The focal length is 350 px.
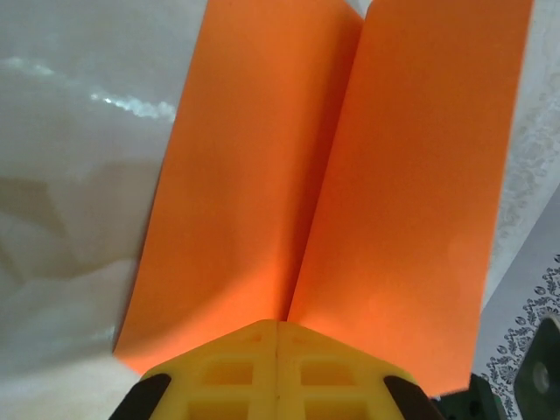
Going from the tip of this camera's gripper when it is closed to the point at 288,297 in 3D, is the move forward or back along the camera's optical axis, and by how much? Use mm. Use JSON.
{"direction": "forward", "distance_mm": 26}

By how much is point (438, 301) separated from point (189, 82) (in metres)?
0.073

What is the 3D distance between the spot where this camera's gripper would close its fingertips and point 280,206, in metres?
0.037

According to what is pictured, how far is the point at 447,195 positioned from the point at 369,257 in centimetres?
2.4

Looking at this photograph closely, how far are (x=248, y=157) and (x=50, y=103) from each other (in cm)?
4.2

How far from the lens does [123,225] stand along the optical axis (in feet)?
0.233

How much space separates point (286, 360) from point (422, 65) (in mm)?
68

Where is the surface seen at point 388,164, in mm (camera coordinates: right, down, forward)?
(27, -11, 81)

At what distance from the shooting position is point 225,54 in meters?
0.069

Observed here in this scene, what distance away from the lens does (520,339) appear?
1.869 feet

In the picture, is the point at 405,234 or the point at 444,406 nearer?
the point at 405,234

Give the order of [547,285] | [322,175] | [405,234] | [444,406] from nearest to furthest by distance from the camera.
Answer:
[405,234]
[322,175]
[444,406]
[547,285]

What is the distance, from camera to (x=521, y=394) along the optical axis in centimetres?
12.2

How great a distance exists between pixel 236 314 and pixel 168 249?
0.036 m

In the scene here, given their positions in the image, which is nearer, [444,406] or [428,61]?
[428,61]

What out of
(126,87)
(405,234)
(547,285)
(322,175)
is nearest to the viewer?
(126,87)

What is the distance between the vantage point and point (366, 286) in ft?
0.293

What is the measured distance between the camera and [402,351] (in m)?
0.088

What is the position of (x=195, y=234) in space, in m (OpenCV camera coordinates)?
(-0.019, 0.005, 0.084)

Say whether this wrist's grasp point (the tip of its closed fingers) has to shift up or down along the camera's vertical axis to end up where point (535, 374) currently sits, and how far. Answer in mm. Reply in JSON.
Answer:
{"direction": "down", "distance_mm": 19}

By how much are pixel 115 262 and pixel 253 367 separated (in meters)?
0.036

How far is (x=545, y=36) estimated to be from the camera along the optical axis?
187 millimetres

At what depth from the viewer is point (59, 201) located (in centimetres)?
6.1

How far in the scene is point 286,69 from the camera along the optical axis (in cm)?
8.1

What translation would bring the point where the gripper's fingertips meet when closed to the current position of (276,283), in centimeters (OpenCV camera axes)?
(0.0, -1.2, 1.8)

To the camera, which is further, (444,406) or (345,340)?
(444,406)

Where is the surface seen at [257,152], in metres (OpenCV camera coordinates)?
(-0.004, -0.015, 0.085)
